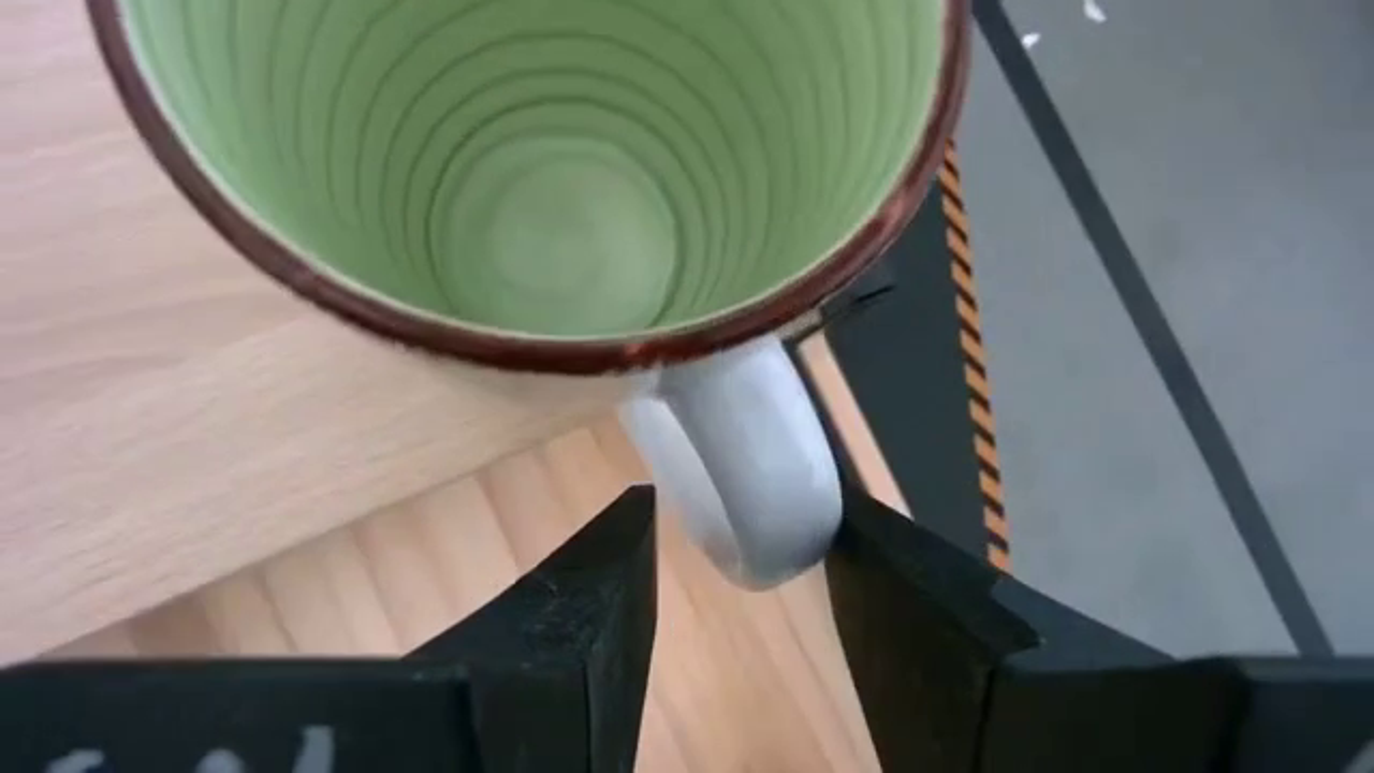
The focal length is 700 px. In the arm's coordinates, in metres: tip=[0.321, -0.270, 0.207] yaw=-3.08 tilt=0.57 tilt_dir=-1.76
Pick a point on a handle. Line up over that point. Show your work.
Handle: pixel (726, 432)
Spot straight below the gripper: (747, 508)
Error right in the picture ≈ -0.009 m
Error up in the picture ≈ 0.009 m
Picture right, in the arm's axes = (cos(yaw), sin(yaw)) = (cos(-3.08), sin(-3.08)) = (-0.998, -0.062)
Picture up, in the arm's axes = (-sin(yaw), cos(yaw)) = (0.062, -0.998)
Move = error right × picture right + error up × picture up = -0.009 × (-0.998, -0.062) + 0.009 × (0.062, -0.998) = (0.010, -0.008) m
Goal = tip + move = (0.321, -0.270) + (0.010, -0.008) = (0.331, -0.278) m
Distance to move = √(0.010² + (-0.008)²) = 0.013 m
Lined up before the move (within 0.02 m)? 0.013 < 0.02, so yes
